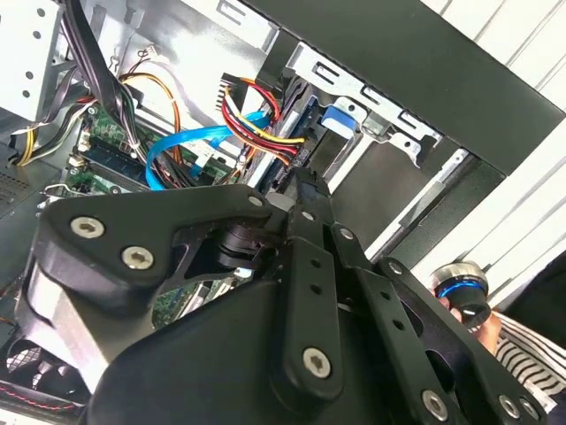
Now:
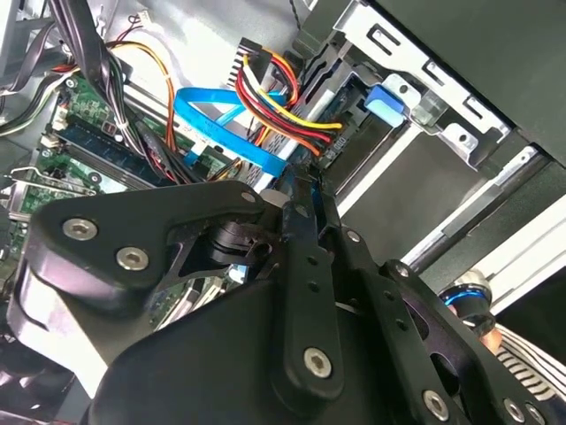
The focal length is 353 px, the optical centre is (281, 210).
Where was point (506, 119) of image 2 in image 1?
[434, 129]
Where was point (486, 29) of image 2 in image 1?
[404, 60]
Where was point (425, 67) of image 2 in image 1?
[362, 91]
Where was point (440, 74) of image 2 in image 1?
[375, 96]
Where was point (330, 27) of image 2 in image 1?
[284, 66]
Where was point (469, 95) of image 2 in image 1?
[401, 110]
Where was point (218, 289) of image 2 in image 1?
[229, 287]
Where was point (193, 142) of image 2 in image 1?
[196, 156]
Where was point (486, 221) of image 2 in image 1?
[433, 213]
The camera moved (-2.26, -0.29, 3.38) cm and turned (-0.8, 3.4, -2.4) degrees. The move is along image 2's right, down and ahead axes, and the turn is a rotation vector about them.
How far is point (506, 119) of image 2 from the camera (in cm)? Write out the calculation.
In image 1: (434, 129)
Lens distortion: small
With the camera's turn undone = (434, 129) rotated by (0.8, -3.4, 2.4) degrees = (413, 132)
Disparity in x = 413 − 506 = -93 px
Pixels from centre = 413 − 281 = 132 px
Depth = (focal length × move right − pixels from centre × move ahead) / disparity = (353 × (-2.26) − 132 × 3.38) / (-93) = (-797.78 − 446.16) / (-93) = -1243.94 / (-93) = 13.4 cm
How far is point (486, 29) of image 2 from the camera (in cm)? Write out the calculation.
In image 1: (404, 60)
Lens distortion: small
With the camera's turn undone = (404, 60) rotated by (0.8, -3.4, 2.4) degrees = (388, 62)
Disparity in x = 388 − 486 = -98 px
Pixels from centre = 388 − 281 = 107 px
Depth = (focal length × move right − pixels from centre × move ahead) / disparity = (353 × (-2.26) − 107 × 3.38) / (-98) = (-797.78 − 361.66) / (-98) = -1159.44 / (-98) = 11.8 cm
